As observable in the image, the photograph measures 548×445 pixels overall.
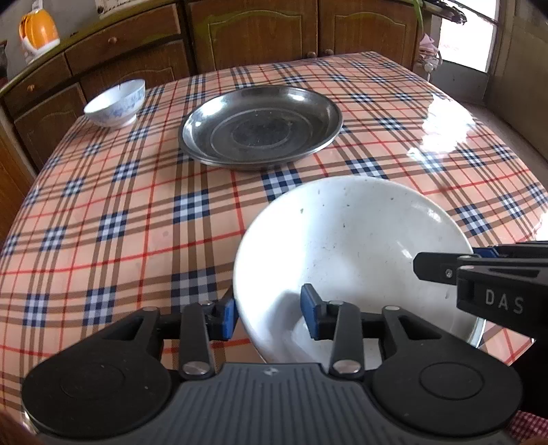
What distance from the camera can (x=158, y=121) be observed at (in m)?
0.39

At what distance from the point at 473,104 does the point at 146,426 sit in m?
2.48

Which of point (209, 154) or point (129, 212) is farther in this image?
point (209, 154)

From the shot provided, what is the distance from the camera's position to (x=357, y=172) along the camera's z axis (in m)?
0.28

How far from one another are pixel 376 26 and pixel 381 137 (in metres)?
0.62

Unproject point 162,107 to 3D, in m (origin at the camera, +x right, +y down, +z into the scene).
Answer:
(-0.217, -0.246, 0.426)

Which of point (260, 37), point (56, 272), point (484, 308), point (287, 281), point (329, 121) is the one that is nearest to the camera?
point (484, 308)

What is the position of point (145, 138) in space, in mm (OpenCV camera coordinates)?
(-208, -154, 359)

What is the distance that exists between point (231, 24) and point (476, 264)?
0.79 meters

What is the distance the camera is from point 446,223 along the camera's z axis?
0.488ft

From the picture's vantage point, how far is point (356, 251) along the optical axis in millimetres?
188

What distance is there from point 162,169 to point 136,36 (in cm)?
55.6

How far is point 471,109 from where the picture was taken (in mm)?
1374

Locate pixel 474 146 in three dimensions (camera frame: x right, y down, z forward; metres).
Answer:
(0.339, -0.145, 0.311)

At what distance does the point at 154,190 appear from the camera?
0.929 ft

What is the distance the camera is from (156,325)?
82 millimetres

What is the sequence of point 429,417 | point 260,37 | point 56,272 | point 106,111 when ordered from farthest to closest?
point 260,37 > point 106,111 > point 56,272 > point 429,417

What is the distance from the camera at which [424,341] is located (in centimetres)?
6.4

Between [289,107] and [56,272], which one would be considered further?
[289,107]

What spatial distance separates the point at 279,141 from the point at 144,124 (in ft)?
0.87

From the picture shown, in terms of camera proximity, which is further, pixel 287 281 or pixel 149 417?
pixel 287 281

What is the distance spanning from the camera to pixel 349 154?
0.969 feet

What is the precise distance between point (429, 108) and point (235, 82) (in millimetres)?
398
